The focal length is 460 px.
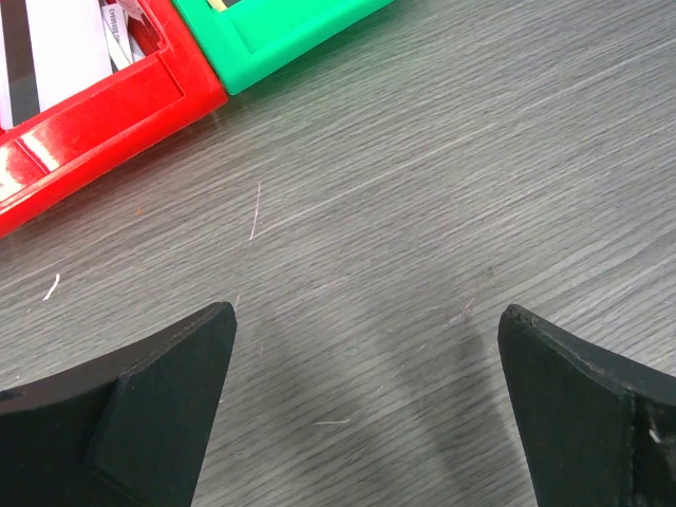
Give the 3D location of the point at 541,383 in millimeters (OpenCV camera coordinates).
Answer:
(50, 32, 109)

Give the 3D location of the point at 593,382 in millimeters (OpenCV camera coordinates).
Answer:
(48, 25, 83)

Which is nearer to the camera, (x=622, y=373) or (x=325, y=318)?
(x=622, y=373)

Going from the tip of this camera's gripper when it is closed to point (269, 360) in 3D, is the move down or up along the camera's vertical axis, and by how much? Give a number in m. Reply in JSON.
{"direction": "down", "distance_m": 0.022}

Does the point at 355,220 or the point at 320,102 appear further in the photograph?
the point at 320,102

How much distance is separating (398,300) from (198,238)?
91mm

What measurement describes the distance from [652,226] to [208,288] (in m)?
0.185

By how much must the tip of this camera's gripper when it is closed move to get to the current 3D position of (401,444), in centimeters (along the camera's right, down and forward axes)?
(1.5, 4.8, 1.2)

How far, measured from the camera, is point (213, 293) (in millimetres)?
192

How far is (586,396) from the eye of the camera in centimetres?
8.6

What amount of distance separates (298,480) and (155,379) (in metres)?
0.085

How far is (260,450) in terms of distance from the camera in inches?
6.57

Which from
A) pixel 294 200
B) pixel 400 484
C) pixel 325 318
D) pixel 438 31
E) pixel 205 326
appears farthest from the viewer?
pixel 438 31

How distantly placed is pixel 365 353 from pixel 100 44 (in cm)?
19.9

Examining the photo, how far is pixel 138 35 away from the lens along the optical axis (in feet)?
0.782

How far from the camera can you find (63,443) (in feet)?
0.234

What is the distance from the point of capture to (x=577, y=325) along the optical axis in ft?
0.552

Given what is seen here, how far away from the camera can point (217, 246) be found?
200 mm

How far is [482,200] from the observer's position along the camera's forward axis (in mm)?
193

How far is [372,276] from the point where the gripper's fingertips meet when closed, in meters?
0.039

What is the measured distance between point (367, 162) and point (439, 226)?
4.5 centimetres

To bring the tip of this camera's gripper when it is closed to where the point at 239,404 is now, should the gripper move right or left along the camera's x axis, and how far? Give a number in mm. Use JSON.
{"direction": "left", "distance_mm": 45}

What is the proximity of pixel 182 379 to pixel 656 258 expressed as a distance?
7.04 inches

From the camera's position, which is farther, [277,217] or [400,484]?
[277,217]

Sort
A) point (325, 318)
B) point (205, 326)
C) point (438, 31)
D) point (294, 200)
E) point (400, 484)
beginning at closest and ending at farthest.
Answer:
point (205, 326) → point (400, 484) → point (325, 318) → point (294, 200) → point (438, 31)

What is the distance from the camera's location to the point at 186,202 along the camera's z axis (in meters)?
0.210

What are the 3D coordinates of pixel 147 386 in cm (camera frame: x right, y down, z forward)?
(-3.9, 2.7, 9.6)
